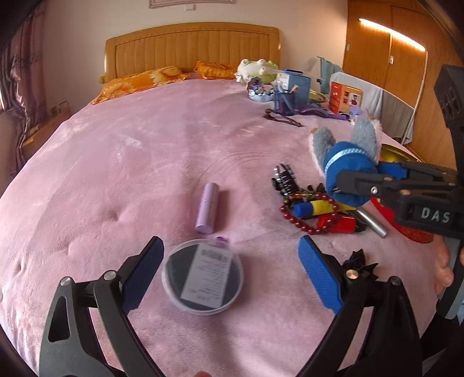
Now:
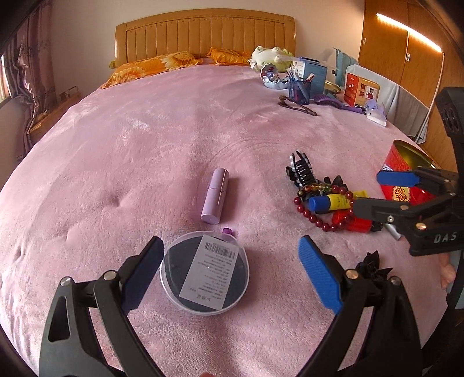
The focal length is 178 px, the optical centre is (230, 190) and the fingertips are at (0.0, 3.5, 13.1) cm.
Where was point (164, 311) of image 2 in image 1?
[167, 314]
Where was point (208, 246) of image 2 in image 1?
[204, 252]
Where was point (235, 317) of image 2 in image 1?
[233, 315]
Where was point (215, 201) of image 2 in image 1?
[208, 213]
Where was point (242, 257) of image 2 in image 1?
[236, 261]
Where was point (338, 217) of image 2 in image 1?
[322, 221]
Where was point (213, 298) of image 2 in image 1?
[211, 298]
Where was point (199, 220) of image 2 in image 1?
[194, 231]
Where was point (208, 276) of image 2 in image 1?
[206, 279]
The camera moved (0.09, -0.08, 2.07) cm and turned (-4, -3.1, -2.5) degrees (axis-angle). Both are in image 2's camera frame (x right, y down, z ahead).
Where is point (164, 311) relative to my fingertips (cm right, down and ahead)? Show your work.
Same point in image 1: (167, 314)
Lens distortion: significant, but it mostly cancels in the depth
Without the rotation = (167, 314) rotated by (4, 3.1, 2.5) degrees = (175, 292)
Parallax in y = 292 - 311 = -19 px
Pixels from centre = 292 - 190 = 102 px
Depth = (focal length * move down - pixels from centre * move ahead) / parallax = (178 * (-0.08) - 102 * 2.07) / (-19) = (-14.24 - 211.14) / (-19) = -225.38 / (-19) = 11.9 cm
Right of the camera ≈ -5.6 cm
Down from the camera ≈ 10.4 cm
Offset = (right, down, depth) - fingertips = (-5.6, 10.4, 11.9) - (0.0, 3.5, 13.1) = (-5.6, 6.9, -1.2) cm
Between the fingers? no
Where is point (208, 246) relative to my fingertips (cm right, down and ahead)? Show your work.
Same point in image 1: (204, 252)
Lens distortion: small
Without the rotation = (204, 252) rotated by (4, 3.1, 2.5) degrees = (212, 237)
Parallax in y = 237 - 246 = -9 px, too small to triangulate
Depth ≈ 14.8 cm
Right of the camera ≈ -1.9 cm
Down from the camera ≈ 4.8 cm
Offset = (right, down, depth) - fingertips = (-1.9, 4.8, 14.8) - (0.0, 3.5, 13.1) = (-1.9, 1.3, 1.7) cm
Between the fingers? maybe
